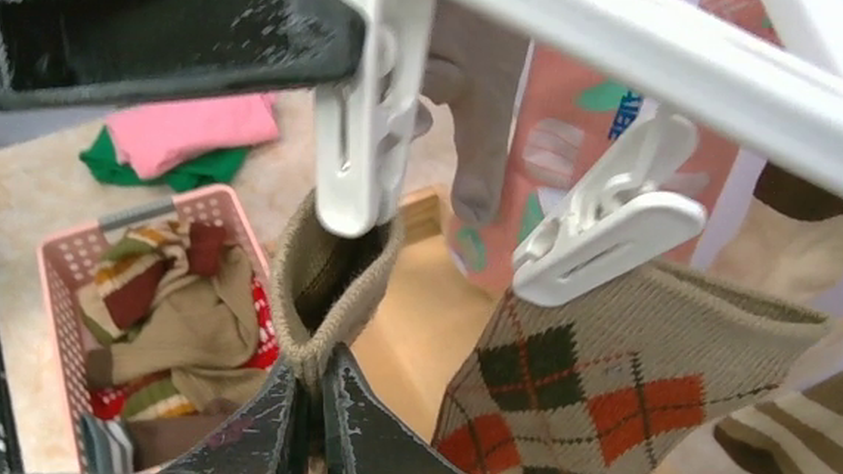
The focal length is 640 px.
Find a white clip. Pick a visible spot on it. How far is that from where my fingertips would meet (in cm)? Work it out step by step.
Where the fingertips would meet: at (320, 357), depth ≈ 14.9 cm
White clip: at (365, 108), depth ≈ 12.6 cm
Forward = object depth - fingertip depth = 12.6 - 14.9 = -2.3 cm
Right of the fingertips ≈ 1.0 cm
Down from the fingertips ≈ -5.2 cm
Total distance = sqrt(forward^2 + right^2 + down^2) = sqrt((-2.3)^2 + 1.0^2 + (-5.2)^2) = 5.8 cm
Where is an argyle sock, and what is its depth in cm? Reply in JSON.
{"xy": [329, 270], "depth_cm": 15.0}
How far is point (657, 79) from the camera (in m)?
0.106
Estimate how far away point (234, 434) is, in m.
0.091
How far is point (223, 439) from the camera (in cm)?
8.9
